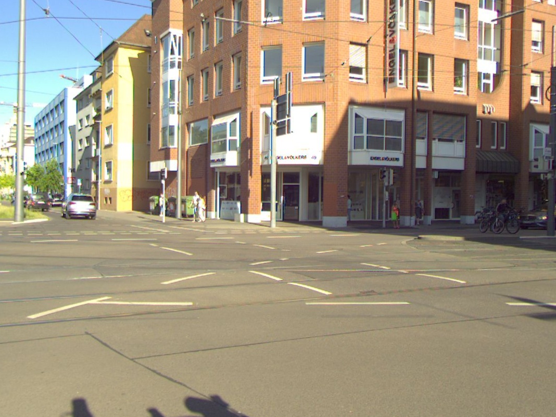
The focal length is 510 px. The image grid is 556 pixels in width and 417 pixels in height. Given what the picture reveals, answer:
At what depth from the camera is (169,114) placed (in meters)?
37.2

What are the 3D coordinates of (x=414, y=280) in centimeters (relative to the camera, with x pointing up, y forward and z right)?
(-119, 922, 232)

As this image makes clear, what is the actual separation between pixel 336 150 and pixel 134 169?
24.8m

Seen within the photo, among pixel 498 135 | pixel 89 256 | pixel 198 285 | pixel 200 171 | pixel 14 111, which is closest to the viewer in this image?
pixel 198 285

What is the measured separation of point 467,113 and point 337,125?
9927mm

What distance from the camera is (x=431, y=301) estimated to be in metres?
7.48

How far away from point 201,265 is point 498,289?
5.30m

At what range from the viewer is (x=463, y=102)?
3318 cm

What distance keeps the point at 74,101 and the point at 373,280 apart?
71895 mm

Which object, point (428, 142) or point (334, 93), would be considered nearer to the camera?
point (334, 93)

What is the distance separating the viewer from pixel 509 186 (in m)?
42.2

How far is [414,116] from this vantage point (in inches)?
1242

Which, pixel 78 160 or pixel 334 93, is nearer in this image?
pixel 334 93

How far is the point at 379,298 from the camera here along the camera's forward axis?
7.57 m

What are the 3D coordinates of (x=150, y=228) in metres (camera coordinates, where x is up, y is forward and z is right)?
(-0.79, 20.66, -5.24)

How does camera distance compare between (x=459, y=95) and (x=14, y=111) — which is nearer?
(x=14, y=111)

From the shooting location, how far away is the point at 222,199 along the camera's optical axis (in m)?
33.2

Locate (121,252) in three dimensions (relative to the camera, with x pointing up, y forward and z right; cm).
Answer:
(-103, 1216, -383)

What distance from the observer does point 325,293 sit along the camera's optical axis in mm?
7757

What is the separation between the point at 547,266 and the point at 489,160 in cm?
2518

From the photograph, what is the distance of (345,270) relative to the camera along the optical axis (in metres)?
10.1

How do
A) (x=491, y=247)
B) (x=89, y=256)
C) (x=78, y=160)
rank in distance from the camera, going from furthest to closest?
(x=78, y=160) > (x=491, y=247) > (x=89, y=256)

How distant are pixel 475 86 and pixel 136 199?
29582mm
